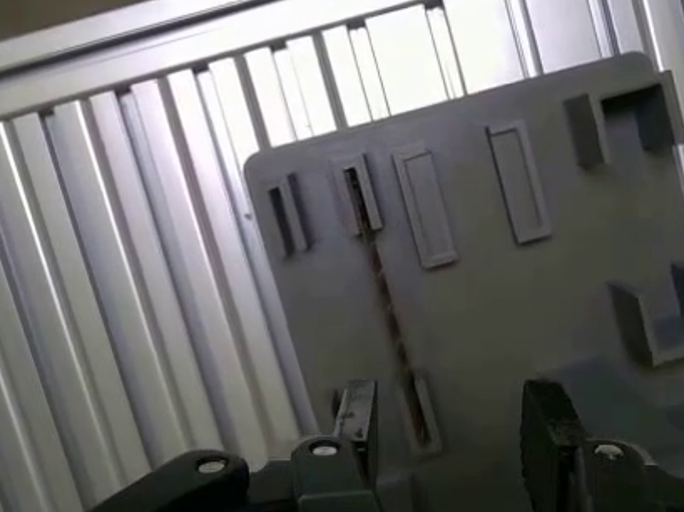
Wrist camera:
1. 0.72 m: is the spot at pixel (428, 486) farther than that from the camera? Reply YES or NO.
NO
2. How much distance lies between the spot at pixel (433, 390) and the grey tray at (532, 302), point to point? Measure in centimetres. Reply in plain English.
Measured point to point, the spot at pixel (433, 390) and the grey tray at (532, 302) are 6.6 cm apart.
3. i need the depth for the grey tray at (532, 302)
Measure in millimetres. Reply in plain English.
The estimated depth of the grey tray at (532, 302) from the camera is 322 mm.
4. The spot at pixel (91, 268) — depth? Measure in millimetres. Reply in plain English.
The spot at pixel (91, 268) has a depth from the camera of 344 mm.
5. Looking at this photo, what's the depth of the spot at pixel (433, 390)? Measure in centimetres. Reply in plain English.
The spot at pixel (433, 390) is at a depth of 33.2 cm.
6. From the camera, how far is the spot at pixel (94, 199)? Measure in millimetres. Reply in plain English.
The camera sees the spot at pixel (94, 199) at a depth of 338 mm.
